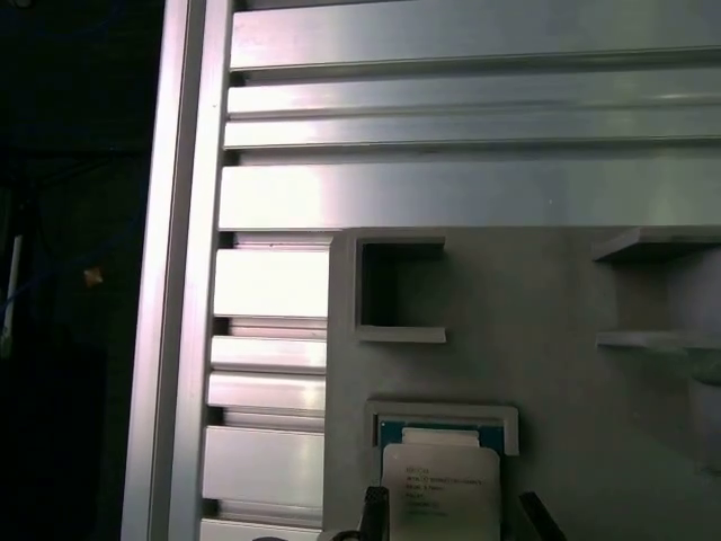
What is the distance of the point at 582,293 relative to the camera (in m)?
0.177

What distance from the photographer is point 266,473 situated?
7.55 inches

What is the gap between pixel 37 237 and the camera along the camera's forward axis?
1072mm

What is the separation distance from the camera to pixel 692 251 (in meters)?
0.153

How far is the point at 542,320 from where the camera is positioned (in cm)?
17.8

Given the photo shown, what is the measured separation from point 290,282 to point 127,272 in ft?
3.256

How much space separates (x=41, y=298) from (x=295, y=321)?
3.698ft

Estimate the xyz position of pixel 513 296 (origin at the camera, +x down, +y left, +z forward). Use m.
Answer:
(0.009, -0.062, 0.181)

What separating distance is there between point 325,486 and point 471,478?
0.197 ft

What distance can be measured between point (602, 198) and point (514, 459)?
0.112 m

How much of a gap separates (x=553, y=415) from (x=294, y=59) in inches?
7.61

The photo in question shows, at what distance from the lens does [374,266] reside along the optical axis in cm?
17.5

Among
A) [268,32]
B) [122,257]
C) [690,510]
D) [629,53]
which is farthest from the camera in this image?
[122,257]

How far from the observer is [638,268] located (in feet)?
0.574

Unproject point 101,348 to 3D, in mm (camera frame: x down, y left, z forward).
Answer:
(171, 603, 1031)

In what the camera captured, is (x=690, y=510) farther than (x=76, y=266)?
No

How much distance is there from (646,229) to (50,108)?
54.20 inches

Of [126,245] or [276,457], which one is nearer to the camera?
[276,457]

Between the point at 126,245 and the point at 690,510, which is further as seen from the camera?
the point at 126,245

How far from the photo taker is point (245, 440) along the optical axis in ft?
0.637

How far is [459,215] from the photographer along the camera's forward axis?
0.191 metres

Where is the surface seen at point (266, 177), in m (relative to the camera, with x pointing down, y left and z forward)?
(-0.045, 0.043, 0.205)

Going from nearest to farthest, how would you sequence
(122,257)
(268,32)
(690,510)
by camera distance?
(690,510) → (268,32) → (122,257)
